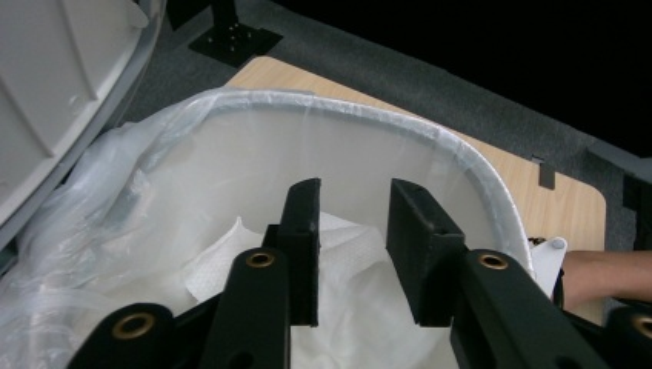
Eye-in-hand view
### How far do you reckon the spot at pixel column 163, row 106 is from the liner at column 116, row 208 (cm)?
146.3 centimetres

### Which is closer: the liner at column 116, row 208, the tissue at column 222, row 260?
The liner

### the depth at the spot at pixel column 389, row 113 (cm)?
20.2 centimetres

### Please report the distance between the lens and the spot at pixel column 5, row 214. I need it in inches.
4.7 inches

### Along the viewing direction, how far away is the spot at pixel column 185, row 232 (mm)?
211 millimetres

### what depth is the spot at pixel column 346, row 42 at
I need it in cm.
163.0 centimetres

